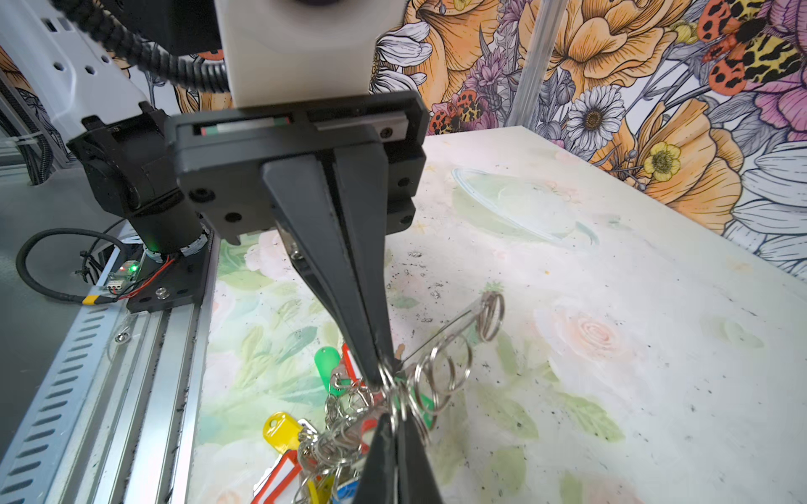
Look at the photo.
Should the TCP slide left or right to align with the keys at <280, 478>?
left

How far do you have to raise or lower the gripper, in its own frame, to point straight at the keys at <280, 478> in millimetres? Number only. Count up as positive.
-129

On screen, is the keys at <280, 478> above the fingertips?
no

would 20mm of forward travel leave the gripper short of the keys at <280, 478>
yes

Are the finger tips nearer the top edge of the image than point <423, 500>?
yes

